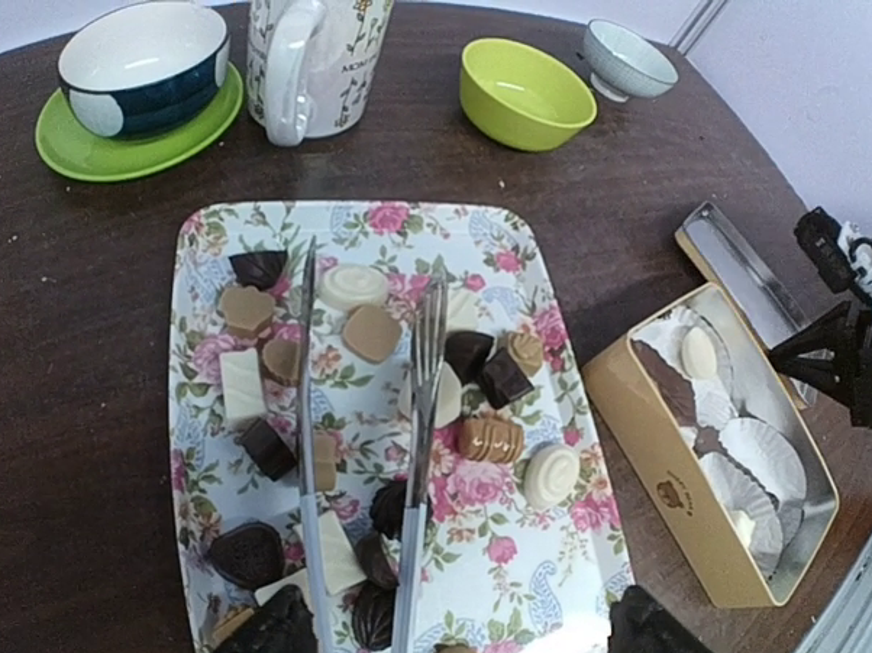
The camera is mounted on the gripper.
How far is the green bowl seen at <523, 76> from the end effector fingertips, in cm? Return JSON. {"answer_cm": 40.9}
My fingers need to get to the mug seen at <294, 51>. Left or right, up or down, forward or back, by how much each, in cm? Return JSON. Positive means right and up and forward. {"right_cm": -8.3, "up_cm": 14.4, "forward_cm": 18.1}
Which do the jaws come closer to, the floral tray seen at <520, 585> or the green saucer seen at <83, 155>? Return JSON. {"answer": "floral tray"}
